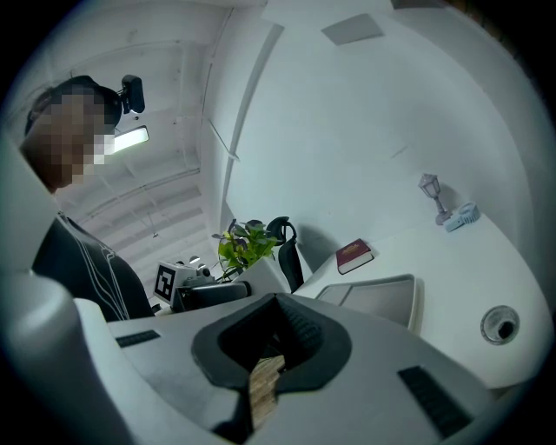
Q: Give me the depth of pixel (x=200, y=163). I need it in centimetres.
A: Approximately 239.1 centimetres.
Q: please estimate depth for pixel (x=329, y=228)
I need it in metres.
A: Approximately 0.773 metres.
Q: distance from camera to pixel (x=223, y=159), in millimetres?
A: Approximately 1425 millimetres.
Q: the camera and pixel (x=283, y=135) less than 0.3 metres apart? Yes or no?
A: No.
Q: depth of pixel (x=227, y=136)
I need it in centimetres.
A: Approximately 117.0 centimetres.
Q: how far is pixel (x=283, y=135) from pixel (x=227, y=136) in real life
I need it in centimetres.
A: Approximately 78.5 centimetres.
